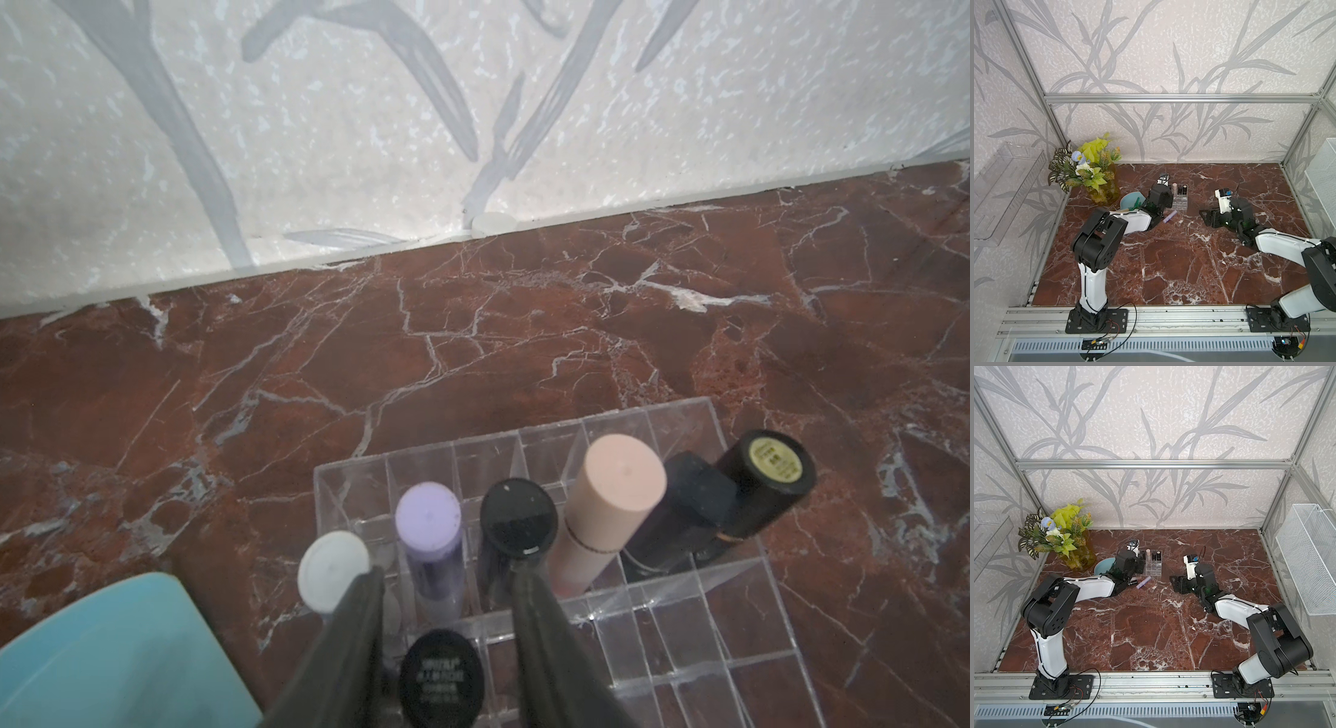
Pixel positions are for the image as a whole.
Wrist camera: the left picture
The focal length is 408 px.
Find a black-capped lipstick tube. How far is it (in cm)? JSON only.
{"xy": [440, 677], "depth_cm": 9.5}
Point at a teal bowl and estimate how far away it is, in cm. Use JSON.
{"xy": [86, 663], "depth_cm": 16.9}
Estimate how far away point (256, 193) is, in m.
0.318
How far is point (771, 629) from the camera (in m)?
0.170
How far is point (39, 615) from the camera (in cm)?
18.5
